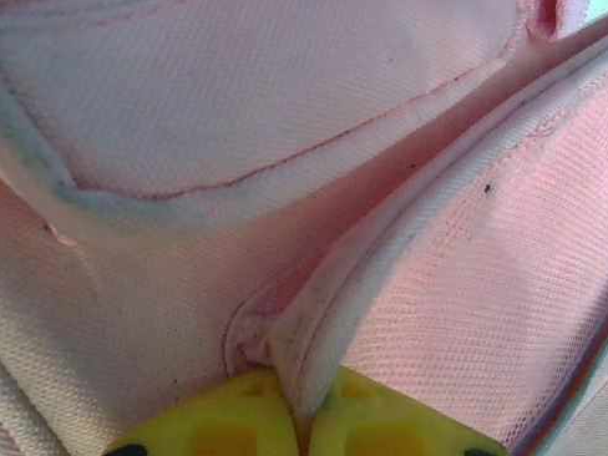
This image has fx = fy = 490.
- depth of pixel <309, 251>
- 10.1 cm
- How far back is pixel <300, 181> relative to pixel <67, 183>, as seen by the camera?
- 2.3 cm
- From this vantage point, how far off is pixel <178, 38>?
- 7.2 cm
